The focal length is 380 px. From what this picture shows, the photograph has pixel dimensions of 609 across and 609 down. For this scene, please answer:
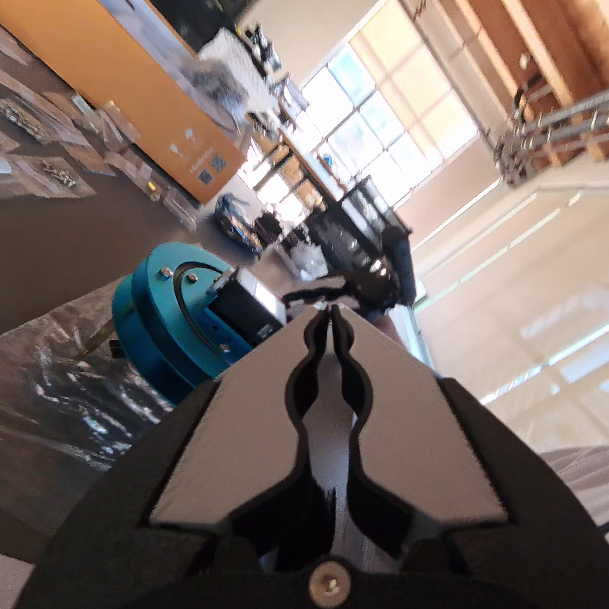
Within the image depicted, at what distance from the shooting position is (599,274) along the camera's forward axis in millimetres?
2609

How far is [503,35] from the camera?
184.54 inches

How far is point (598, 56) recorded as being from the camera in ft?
12.32

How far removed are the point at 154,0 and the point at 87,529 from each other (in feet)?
8.61

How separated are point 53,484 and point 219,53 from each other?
2.322ft

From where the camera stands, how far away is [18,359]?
0.20 m

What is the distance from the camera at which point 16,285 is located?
0.23 meters

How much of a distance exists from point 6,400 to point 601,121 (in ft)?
14.89

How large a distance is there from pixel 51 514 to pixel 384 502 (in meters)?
0.17

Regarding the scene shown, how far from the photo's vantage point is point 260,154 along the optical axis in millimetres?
5113

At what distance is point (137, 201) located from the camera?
1.312 ft

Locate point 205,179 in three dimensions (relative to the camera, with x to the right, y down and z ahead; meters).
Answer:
(-0.120, -0.152, 0.507)

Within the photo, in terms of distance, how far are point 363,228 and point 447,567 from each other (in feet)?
7.98

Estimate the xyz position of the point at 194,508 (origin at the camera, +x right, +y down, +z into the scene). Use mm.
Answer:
(-19, 36, 64)

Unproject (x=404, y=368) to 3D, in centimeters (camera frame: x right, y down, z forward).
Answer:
(2.7, 1.8, 9.6)

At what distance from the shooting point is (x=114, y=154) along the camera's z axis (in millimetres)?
423

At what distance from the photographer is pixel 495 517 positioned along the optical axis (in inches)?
2.28
